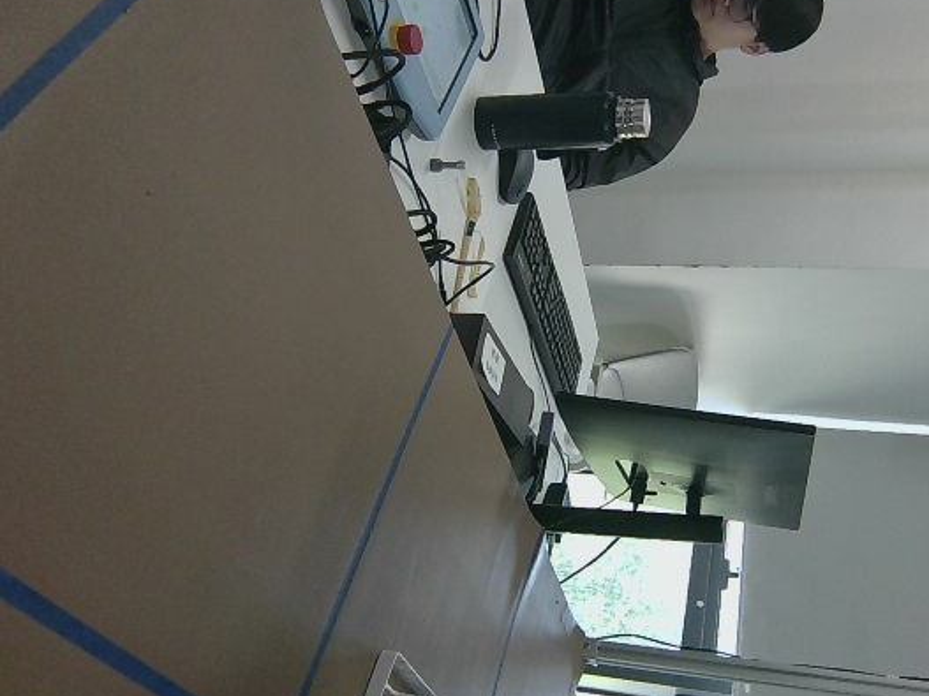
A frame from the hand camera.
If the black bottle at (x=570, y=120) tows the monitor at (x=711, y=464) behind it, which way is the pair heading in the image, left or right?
Left
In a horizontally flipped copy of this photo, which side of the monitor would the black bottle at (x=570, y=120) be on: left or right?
Right
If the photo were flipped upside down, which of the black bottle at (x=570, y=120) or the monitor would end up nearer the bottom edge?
The black bottle
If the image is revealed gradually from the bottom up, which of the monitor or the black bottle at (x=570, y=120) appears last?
The black bottle
